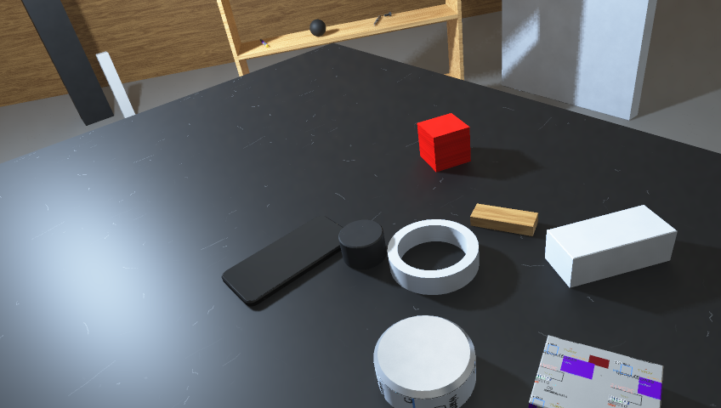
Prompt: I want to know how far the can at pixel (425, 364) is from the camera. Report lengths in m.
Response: About 0.408 m

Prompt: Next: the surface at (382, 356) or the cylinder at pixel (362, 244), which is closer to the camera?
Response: The surface at (382, 356)

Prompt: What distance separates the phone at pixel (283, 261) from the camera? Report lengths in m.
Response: About 0.587 m

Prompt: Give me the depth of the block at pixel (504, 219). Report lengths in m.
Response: About 0.577 m

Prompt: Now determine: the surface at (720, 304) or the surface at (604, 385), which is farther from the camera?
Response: The surface at (720, 304)

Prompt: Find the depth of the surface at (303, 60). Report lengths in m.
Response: About 1.223 m

